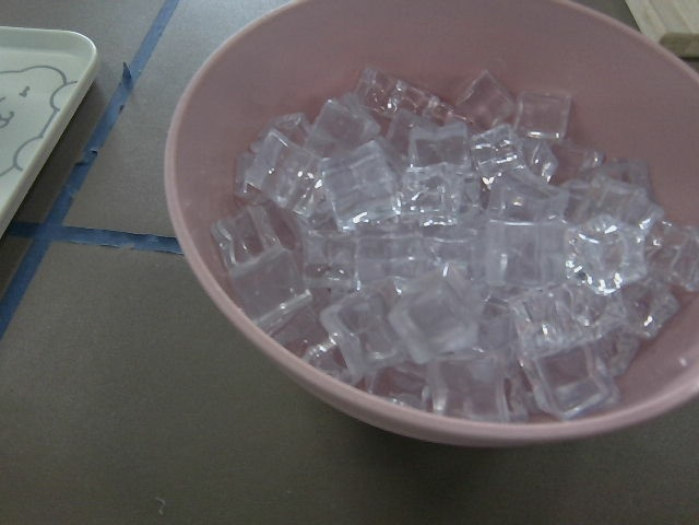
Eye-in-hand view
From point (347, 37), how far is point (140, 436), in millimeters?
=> 195 millimeters
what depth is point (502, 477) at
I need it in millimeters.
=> 203 millimeters
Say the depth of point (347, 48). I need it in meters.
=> 0.233 meters
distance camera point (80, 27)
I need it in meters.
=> 0.363 meters
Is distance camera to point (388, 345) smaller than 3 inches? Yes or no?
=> No
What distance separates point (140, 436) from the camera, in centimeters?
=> 20.9 centimeters
